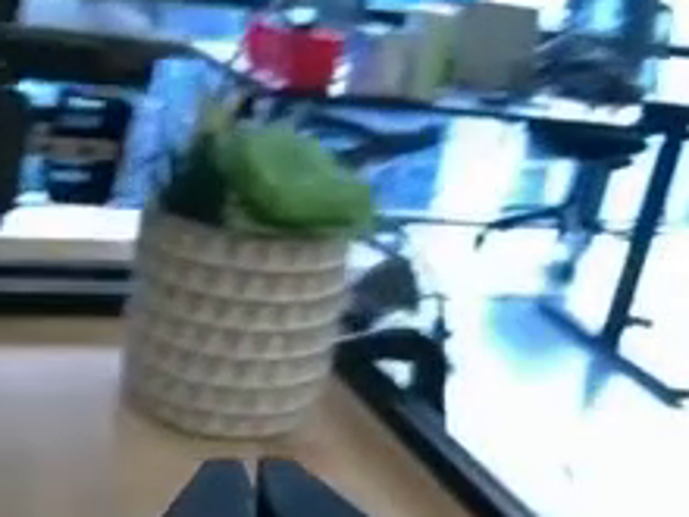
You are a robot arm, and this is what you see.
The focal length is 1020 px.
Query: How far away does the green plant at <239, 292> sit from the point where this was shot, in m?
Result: It's roughly 0.576 m from the lens.
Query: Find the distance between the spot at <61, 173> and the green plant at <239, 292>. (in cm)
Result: About 13.8 cm apart.
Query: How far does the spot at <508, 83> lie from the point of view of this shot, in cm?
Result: It's about 307.8 cm away.
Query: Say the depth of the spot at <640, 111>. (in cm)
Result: Roughly 321.3 cm from the viewpoint.
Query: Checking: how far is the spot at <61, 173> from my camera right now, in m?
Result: 0.479 m.
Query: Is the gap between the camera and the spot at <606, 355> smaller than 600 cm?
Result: yes
